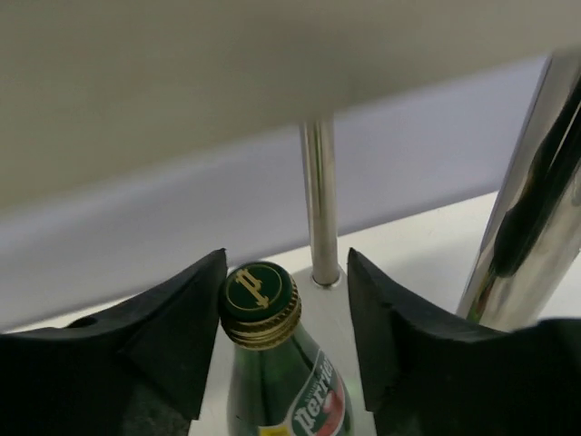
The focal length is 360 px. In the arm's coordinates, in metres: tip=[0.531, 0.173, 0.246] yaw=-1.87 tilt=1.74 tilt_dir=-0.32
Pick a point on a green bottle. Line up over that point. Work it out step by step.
Green bottle: pixel (287, 390)
Going straight down, the gripper lands: below the picture
Error right in the picture ≈ -0.002 m
Error up in the picture ≈ -0.042 m (as if seen from straight overhead; perspective puts the point's pixel above the landing spot)
Picture right, in the arm's axes = (cos(yaw), sin(yaw)) = (cos(-1.87), sin(-1.87)) = (-0.295, -0.956)
Picture up, in the arm's axes = (-sin(yaw), cos(yaw)) = (0.956, -0.295)
Move = error right · picture right + error up · picture up = -0.002 · (-0.295, -0.956) + (-0.042) · (0.956, -0.295) = (-0.040, 0.014) m
Target = tip + move = (0.531, 0.173) + (-0.040, 0.014) = (0.491, 0.187) m
Distance to move = √((-0.040)² + 0.014²) = 0.042 m
Lined up before moving (within 0.02 m)? 0.042 ≥ 0.02, so no
